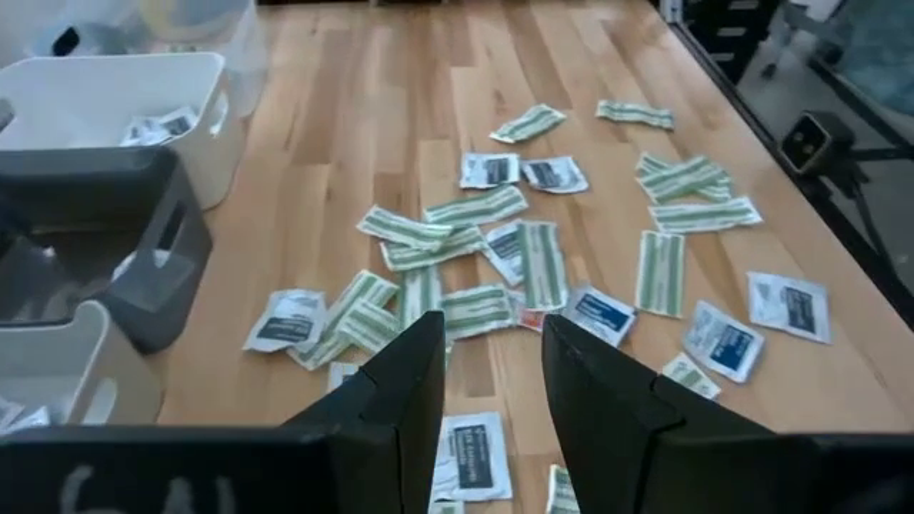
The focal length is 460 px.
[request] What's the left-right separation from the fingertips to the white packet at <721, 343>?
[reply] right by 17.8 cm
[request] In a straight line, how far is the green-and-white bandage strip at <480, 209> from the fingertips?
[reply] around 31.2 cm
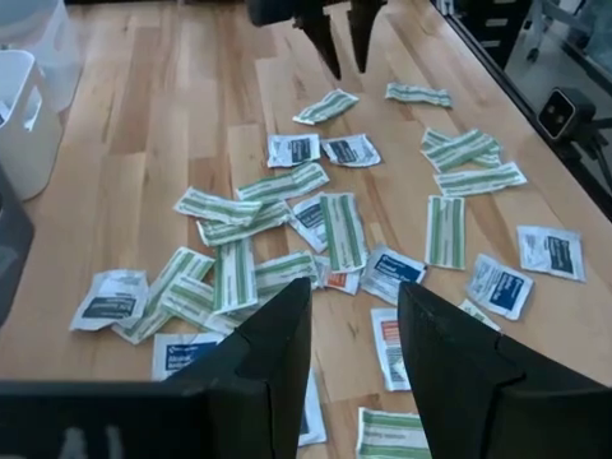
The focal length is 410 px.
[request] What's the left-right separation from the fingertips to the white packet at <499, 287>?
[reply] right by 13.6 cm
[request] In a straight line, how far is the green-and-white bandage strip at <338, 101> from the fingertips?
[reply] around 43.3 cm
